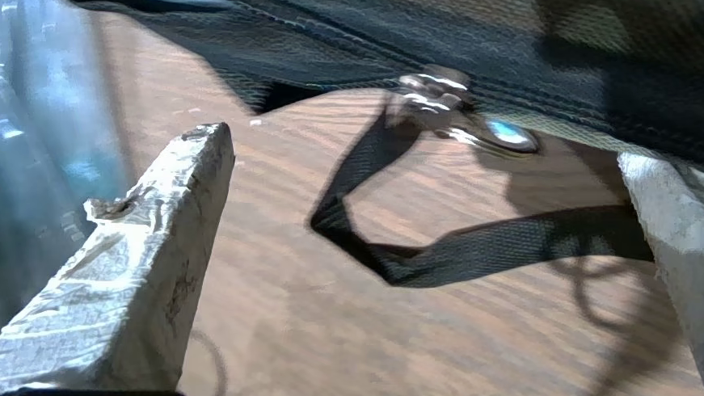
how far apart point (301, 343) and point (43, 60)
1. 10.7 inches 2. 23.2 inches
1

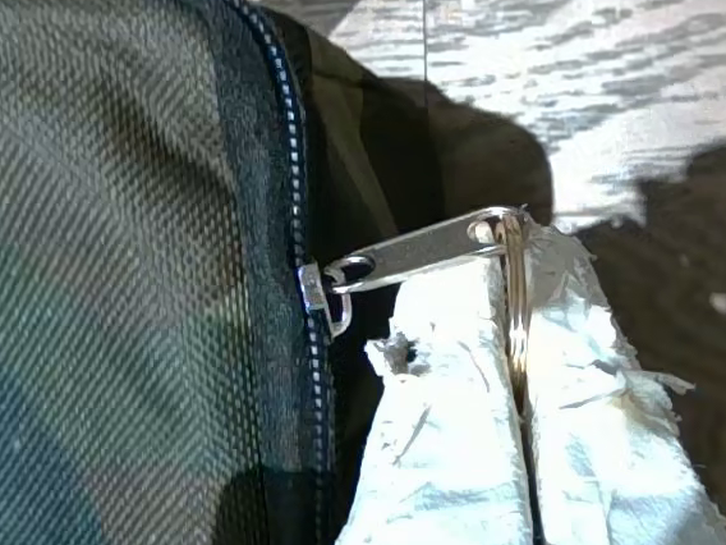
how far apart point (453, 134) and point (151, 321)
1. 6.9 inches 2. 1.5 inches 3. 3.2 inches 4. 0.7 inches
1

